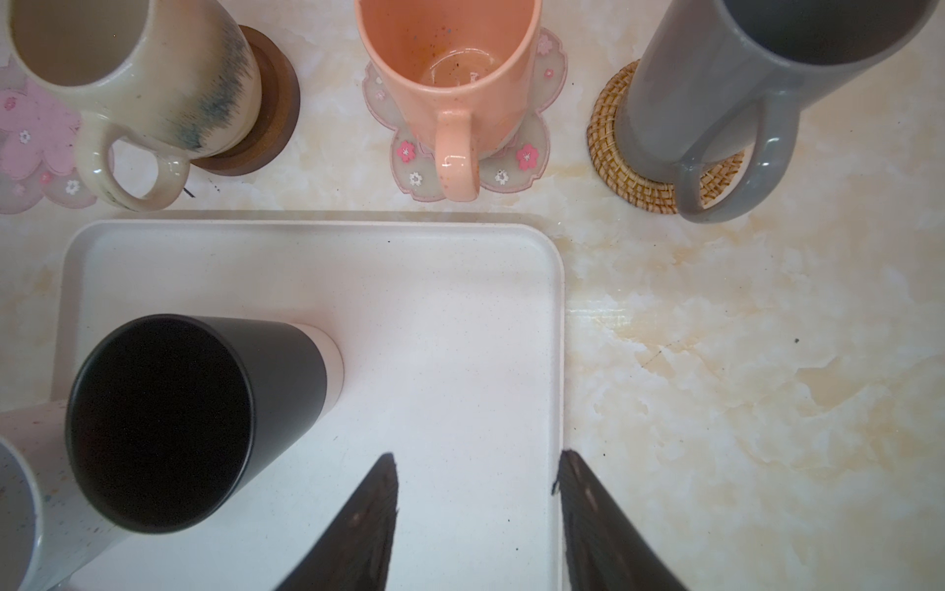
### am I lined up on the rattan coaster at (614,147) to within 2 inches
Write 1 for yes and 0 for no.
0

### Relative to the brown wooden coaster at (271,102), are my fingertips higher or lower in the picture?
In the picture, the fingertips appear lower than the brown wooden coaster at (271,102).

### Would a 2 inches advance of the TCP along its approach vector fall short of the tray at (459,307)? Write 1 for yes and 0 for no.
1

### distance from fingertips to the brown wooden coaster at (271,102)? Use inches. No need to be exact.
The fingertips are 11 inches from the brown wooden coaster at (271,102).

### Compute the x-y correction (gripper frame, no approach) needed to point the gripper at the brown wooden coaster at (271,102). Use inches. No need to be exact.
To line the gripper up with the brown wooden coaster at (271,102) in its own frame, it should move 6 inches to the left and 4 inches up.

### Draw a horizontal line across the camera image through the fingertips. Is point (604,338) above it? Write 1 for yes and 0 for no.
1.

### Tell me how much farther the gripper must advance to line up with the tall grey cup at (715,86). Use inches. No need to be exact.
4 inches or so.

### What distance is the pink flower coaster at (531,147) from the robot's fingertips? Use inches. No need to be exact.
8 inches in a straight line.

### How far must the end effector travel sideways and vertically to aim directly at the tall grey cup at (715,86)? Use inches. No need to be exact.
4 inches to the right and 4 inches up to line up with the tall grey cup at (715,86).

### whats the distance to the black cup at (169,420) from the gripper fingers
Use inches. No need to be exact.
The gap is 7 inches.

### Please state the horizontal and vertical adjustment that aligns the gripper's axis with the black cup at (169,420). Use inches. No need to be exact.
To line the gripper up with the black cup at (169,420) in its own frame, it should move 6 inches to the left and 2 inches down.

